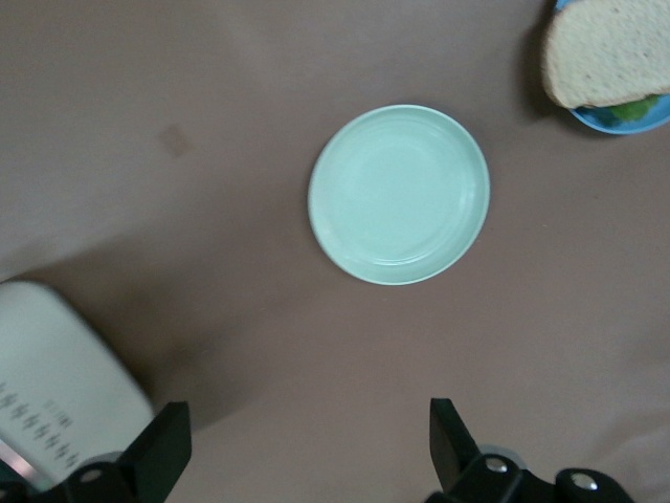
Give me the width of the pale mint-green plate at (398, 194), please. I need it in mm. Approx. 204 millimetres.
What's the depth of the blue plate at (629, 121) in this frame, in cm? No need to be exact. Approx. 44 centimetres.
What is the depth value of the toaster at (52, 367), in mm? Approx. 398 millimetres.
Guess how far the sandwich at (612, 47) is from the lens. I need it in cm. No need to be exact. Approx. 40 centimetres.
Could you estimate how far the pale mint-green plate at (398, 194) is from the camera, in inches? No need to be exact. Approx. 18 inches.
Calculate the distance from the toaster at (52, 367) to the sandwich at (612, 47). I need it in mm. Approx. 641 millimetres.
